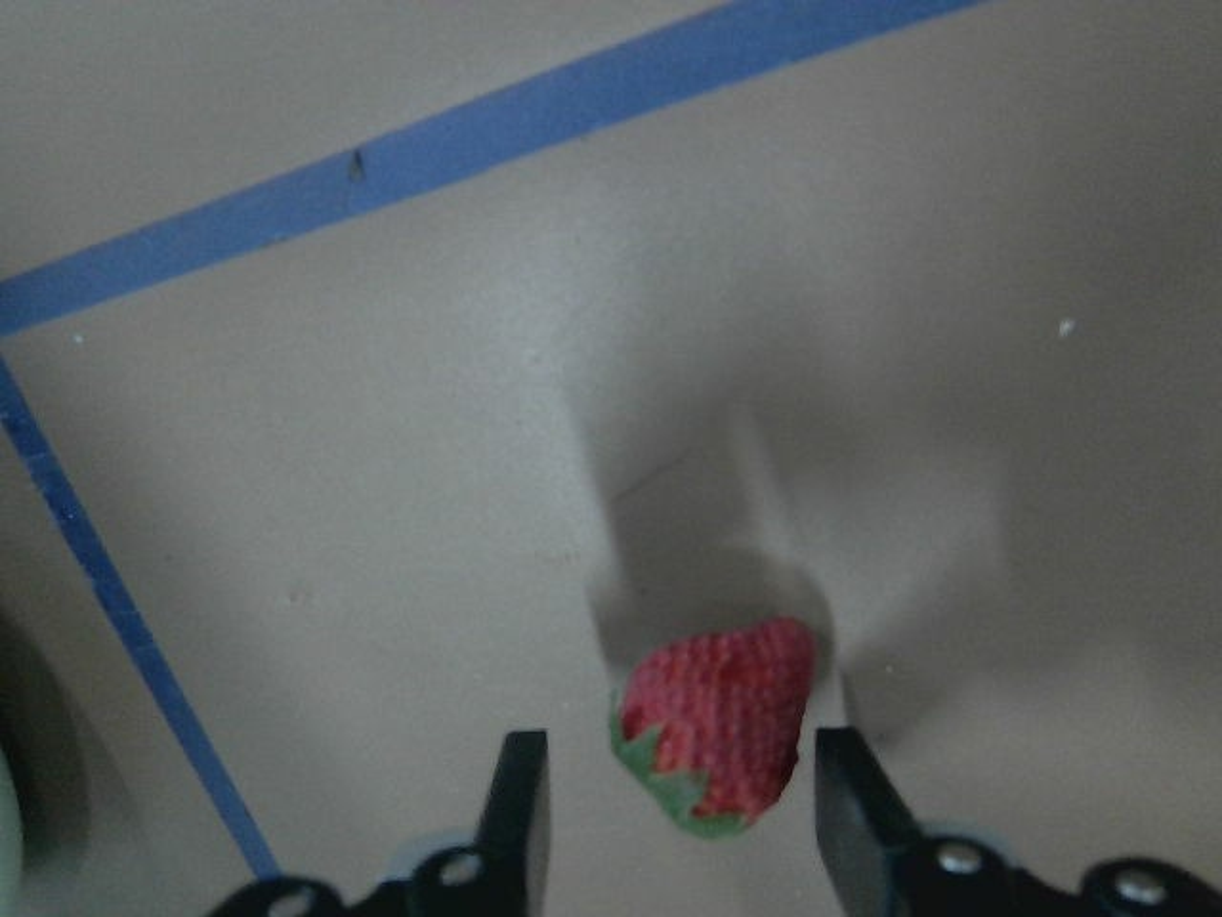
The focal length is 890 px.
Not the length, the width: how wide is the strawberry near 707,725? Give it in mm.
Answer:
approx. 30 millimetres
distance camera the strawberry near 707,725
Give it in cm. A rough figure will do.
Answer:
approx. 14 centimetres
